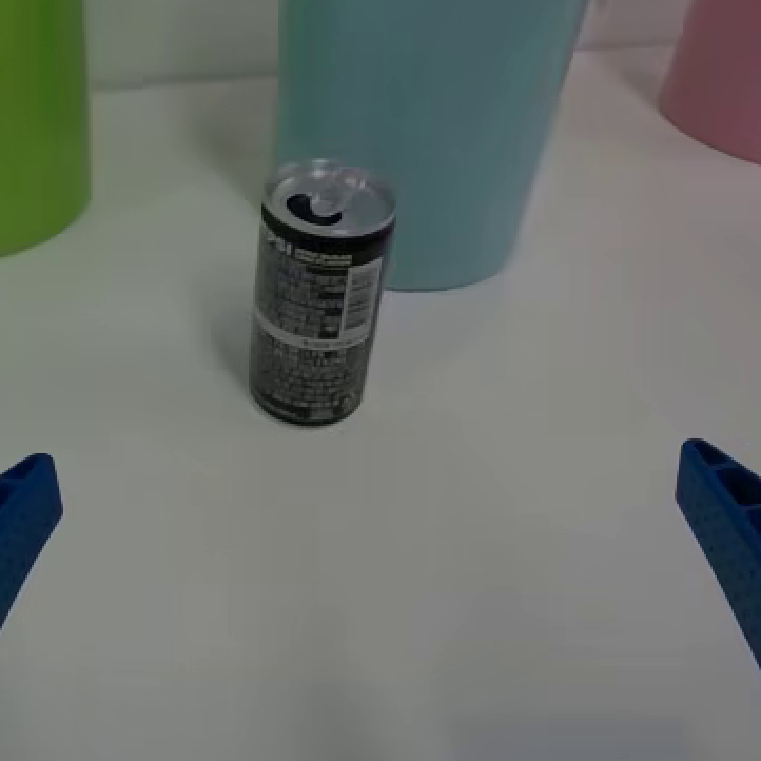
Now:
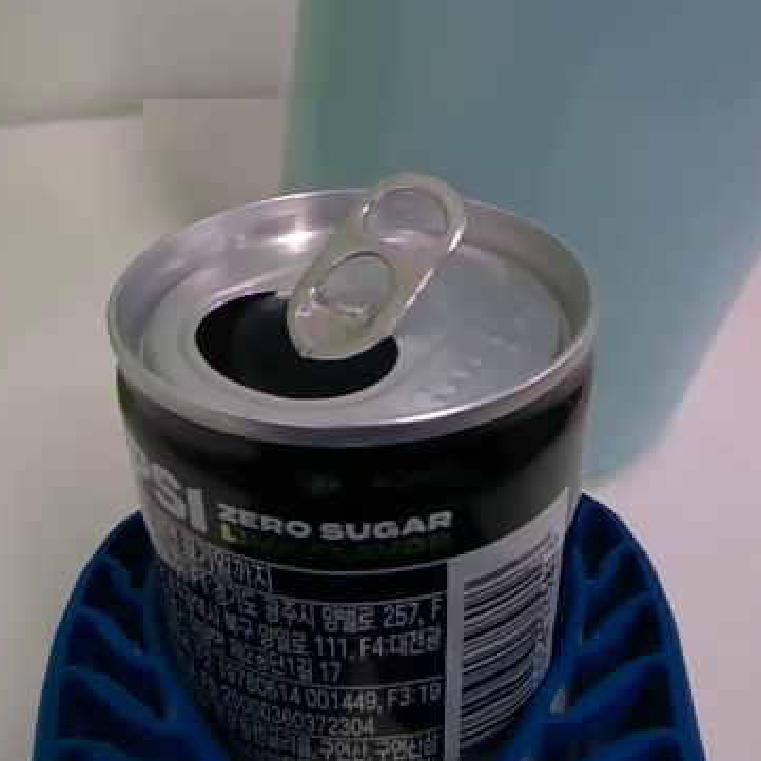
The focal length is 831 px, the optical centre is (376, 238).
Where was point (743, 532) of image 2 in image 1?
[540, 312]
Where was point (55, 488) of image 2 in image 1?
[143, 272]
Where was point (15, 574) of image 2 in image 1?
[125, 305]
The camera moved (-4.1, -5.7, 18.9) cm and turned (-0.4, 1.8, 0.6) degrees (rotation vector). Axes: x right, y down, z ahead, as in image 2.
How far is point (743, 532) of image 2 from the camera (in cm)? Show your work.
In image 1: (540, 312)
Lens distortion: small
Corrected for the turn = (540, 312) rotated by (0.4, -1.8, -0.6) degrees = (514, 304)
Disparity in x = 514 − 743 = -229 px
Pixels from centre = 514 − 376 = 138 px
Depth = (focal length × move right − pixels from centre × move ahead) / disparity = (831 × (-4.1) − 138 × 18.9) / (-229) = (-3407.1 − 2608.2) / (-229) = -6015.3 / (-229) = 26.3 cm
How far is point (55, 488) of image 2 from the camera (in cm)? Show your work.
In image 1: (143, 272)
Lens distortion: small
Corrected for the turn = (143, 272) rotated by (0.4, -1.8, -0.6) degrees = (115, 269)
Disparity in y = 269 − 488 = -219 px
Pixels from centre = 269 − 238 = 31 px
Depth = (focal length × move down − pixels from centre × move ahead) / disparity = (831 × (-5.7) − 31 × 18.9) / (-219) = (-4736.7 − 585.9) / (-219) = -5322.6 / (-219) = 24.3 cm
